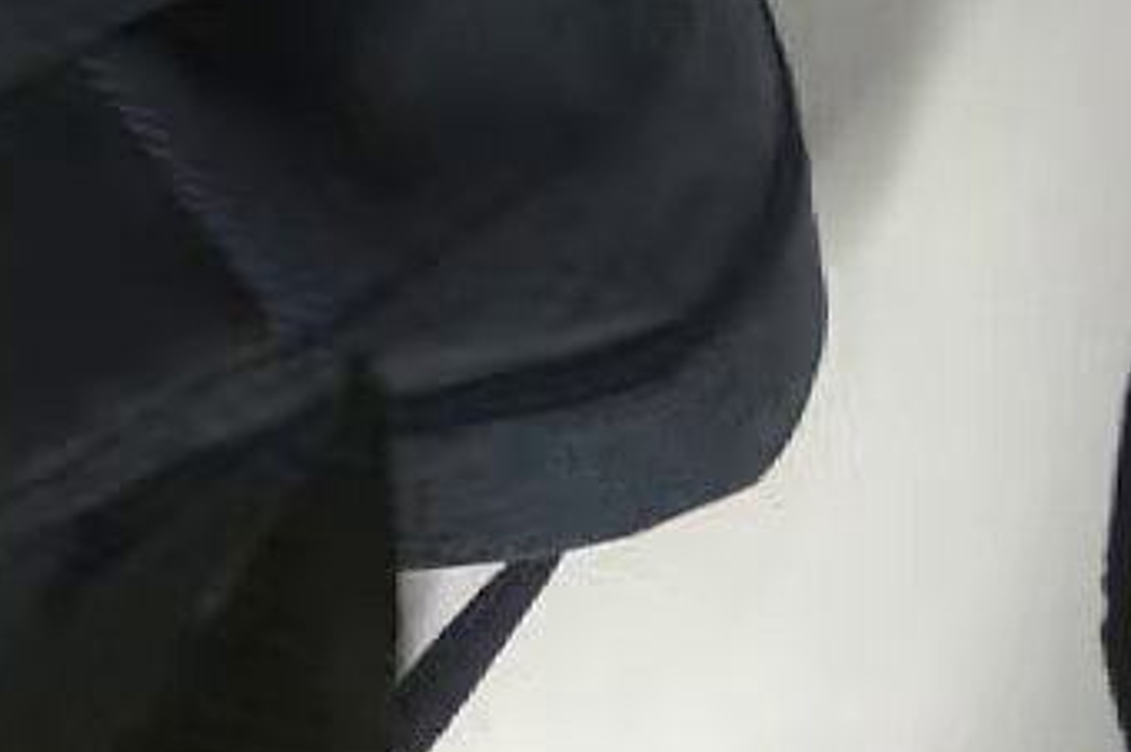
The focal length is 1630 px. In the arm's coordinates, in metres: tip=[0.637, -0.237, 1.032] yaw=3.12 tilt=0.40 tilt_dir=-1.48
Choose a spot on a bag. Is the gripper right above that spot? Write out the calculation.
Bag: at (251, 148)
Spot straight below the gripper: (770, 306)
Error right in the picture ≈ -0.066 m
Error up in the picture ≈ 0.024 m
Picture right, in the arm's axes = (cos(yaw), sin(yaw)) = (cos(3.12), sin(3.12)) = (-1.000, 0.022)
Picture up, in the arm's axes = (-sin(yaw), cos(yaw)) = (-0.022, -1.000)
Move = error right * picture right + error up * picture up = -0.066 * (-1.000, 0.022) + 0.024 * (-0.022, -1.000) = (0.065, -0.025) m
Target = tip + move = (0.637, -0.237) + (0.065, -0.025) = (0.702, -0.262) m
Length of the move = sqrt(0.065^2 + (-0.025)^2) = 0.070 m
Lined up (within 0.02 m)? 0.070 >= 0.02, so no
